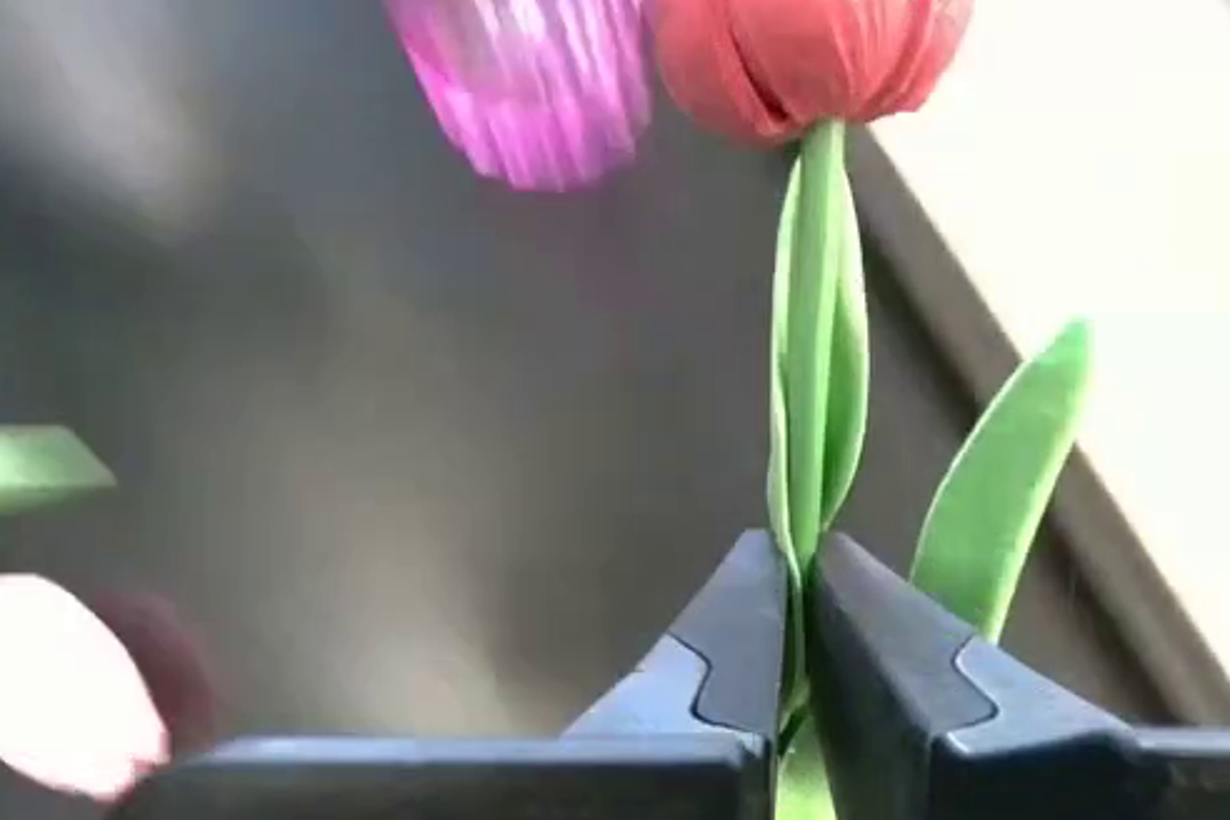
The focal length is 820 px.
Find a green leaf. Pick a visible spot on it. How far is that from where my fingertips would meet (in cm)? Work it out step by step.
Where the fingertips would meet: at (809, 572), depth ≈ 10.9 cm
Green leaf: at (11, 468), depth ≈ 21.0 cm
Forward = object depth - fingertip depth = 21.0 - 10.9 = 10.1 cm
Right of the fingertips ≈ -19.8 cm
Down from the fingertips ≈ -0.9 cm
Distance = sqrt(forward^2 + right^2 + down^2) = sqrt(10.1^2 + (-19.8)^2 + (-0.9)^2) = 22.2 cm
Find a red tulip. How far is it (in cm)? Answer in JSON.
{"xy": [776, 58], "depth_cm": 9.7}
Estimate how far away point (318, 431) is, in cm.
22.5
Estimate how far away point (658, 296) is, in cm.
24.2
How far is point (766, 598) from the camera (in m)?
0.082
